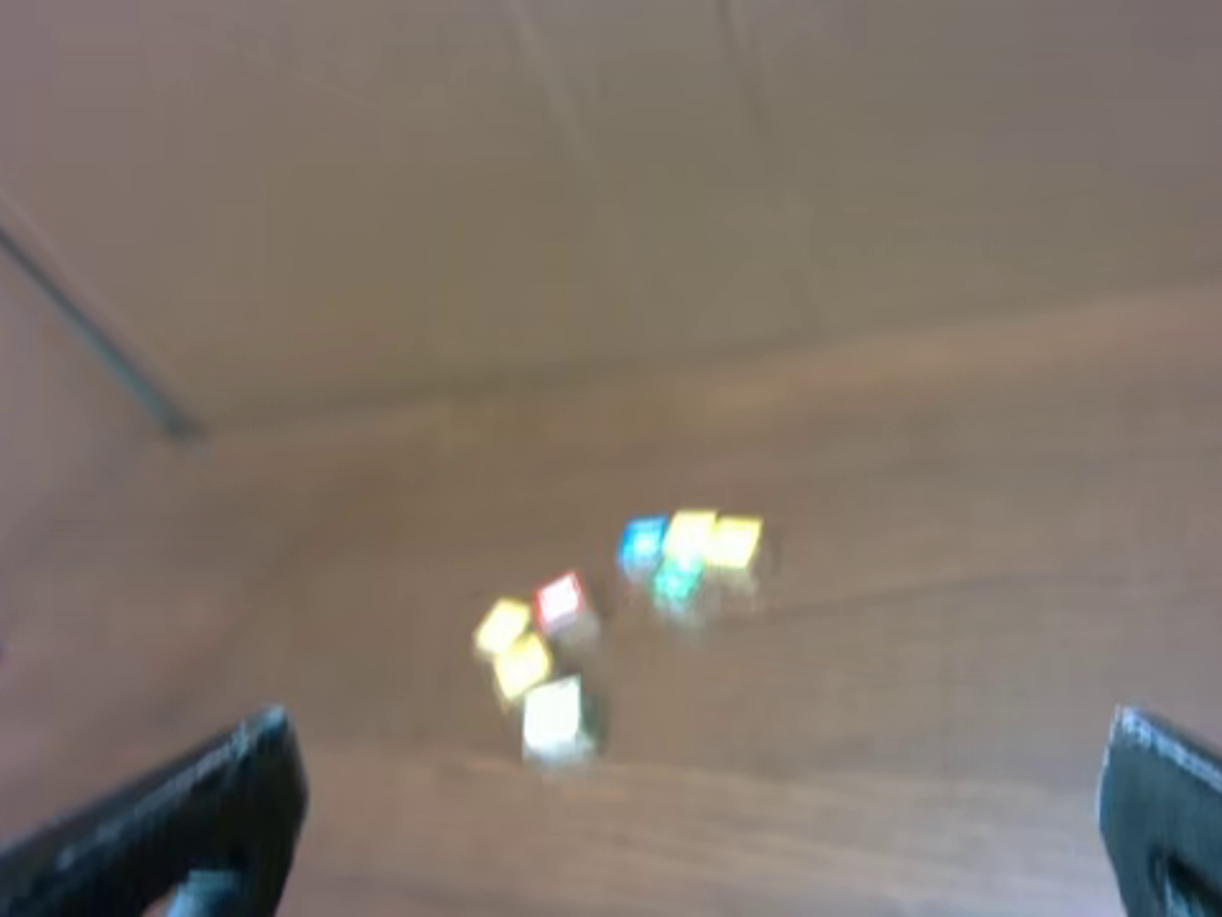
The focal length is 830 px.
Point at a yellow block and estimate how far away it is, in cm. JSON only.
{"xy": [505, 625], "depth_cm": 50.9}
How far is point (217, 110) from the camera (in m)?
0.67
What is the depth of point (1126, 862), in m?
0.09
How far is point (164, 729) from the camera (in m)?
0.60
